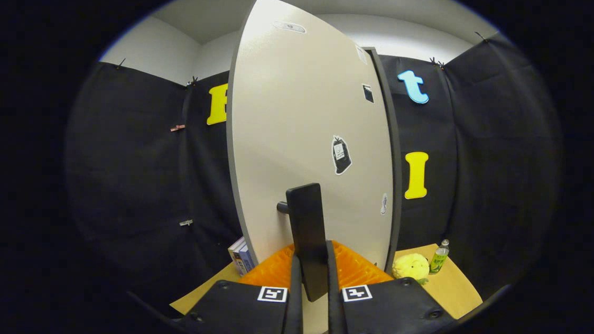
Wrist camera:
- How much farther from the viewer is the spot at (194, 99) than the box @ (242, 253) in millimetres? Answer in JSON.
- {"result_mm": 515}
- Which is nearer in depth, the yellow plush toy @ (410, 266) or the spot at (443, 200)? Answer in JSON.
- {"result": "yellow plush toy @ (410, 266)"}
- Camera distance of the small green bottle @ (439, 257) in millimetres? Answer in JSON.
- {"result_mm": 398}
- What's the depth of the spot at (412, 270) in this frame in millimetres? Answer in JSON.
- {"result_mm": 422}
